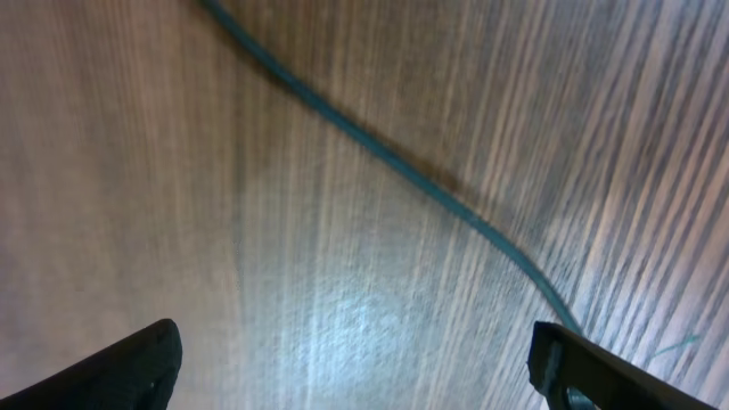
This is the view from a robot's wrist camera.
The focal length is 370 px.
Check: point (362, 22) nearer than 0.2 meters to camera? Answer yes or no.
Yes.

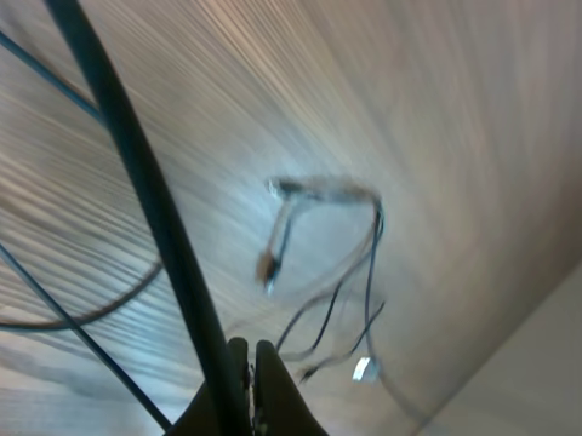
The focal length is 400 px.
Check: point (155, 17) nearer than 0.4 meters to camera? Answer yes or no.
Yes.

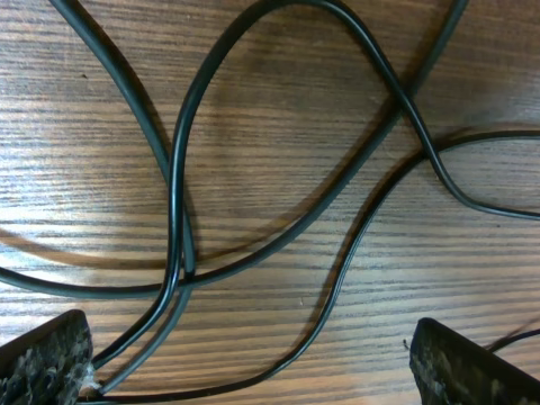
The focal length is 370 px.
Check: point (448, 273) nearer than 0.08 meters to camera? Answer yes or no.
No.

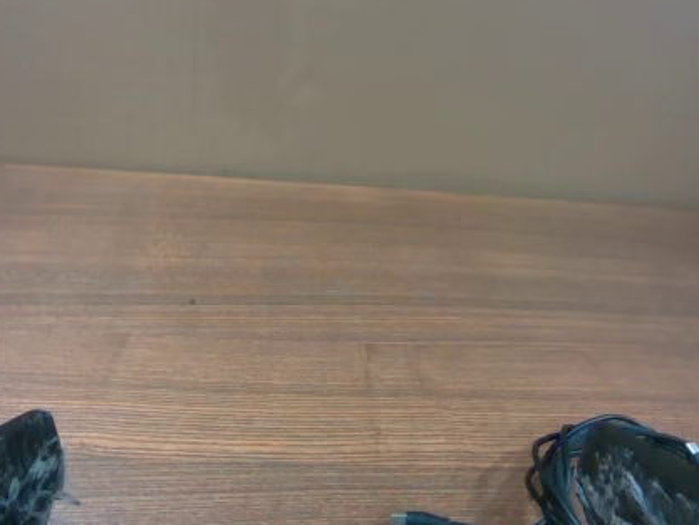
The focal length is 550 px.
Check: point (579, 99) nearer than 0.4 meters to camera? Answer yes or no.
No.

